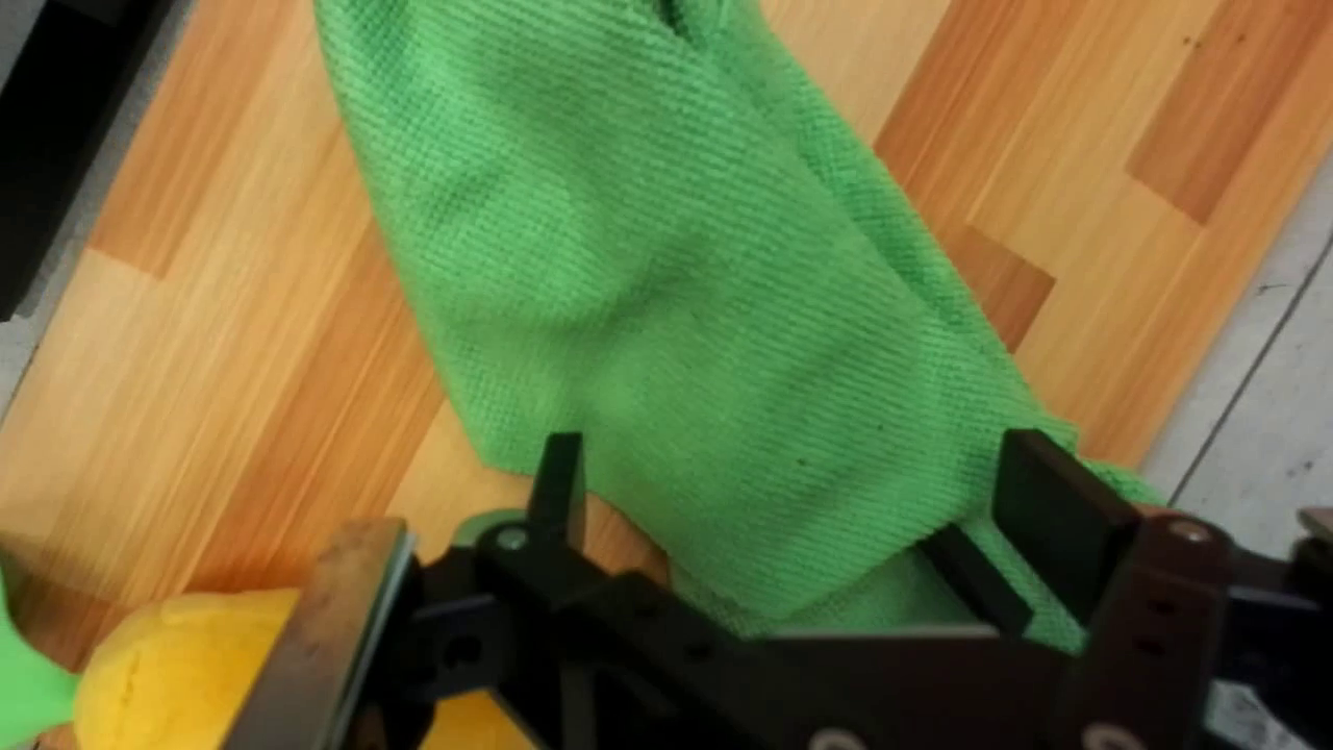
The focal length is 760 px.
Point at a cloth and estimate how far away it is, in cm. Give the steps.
Location: (687, 293)
Opposite edges: (498, 466), (892, 182)
Size in pixels = sqrt((892 - 498)^2 + (466 - 182)^2) = 486 px
True size: about 10.5 cm
Distance = focal length * true size / size in pixels = 760 * 10.5 / 486 = 16.4 cm
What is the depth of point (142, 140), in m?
0.150
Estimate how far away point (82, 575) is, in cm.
16.2
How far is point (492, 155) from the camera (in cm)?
14.6
